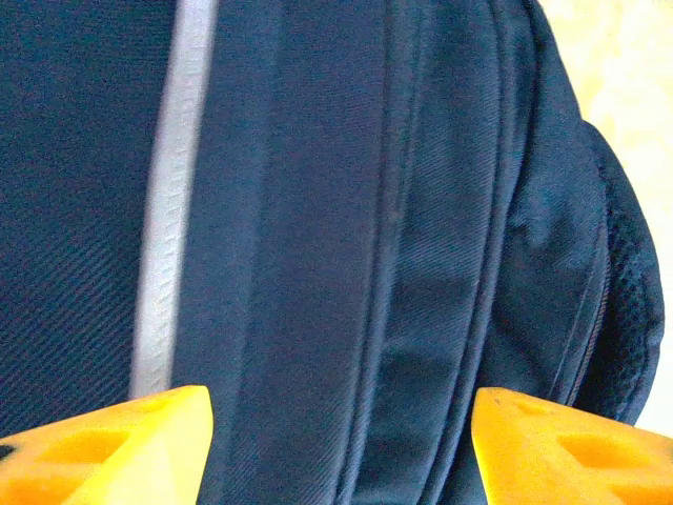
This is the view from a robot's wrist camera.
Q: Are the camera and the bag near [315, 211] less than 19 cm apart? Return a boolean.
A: True
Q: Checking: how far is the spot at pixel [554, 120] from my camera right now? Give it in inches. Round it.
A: The spot at pixel [554, 120] sits 5 in from the camera.
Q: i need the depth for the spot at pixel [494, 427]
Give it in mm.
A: The estimated depth of the spot at pixel [494, 427] from the camera is 78 mm.
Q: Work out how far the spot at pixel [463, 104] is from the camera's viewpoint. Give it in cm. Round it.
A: The depth of the spot at pixel [463, 104] is 12 cm.
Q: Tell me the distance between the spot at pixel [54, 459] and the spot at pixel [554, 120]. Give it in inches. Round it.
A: Between the spot at pixel [54, 459] and the spot at pixel [554, 120], the distance is 6 in.
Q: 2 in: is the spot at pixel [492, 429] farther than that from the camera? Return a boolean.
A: True
